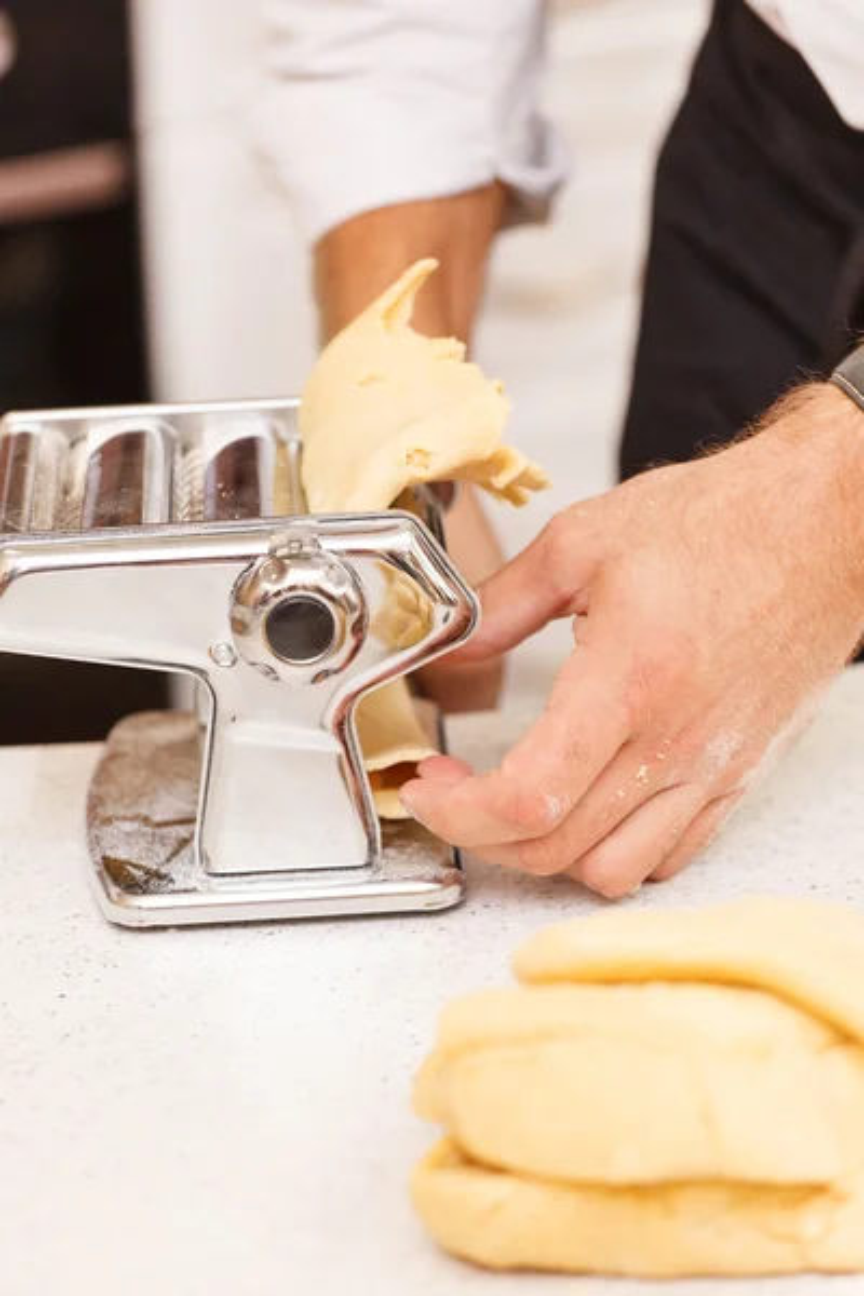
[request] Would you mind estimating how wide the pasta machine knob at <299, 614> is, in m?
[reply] About 0.044 m across.
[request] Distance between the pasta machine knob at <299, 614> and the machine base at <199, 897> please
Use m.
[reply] 0.108 m or so.
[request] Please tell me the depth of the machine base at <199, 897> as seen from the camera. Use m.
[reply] I'd estimate 0.914 m.
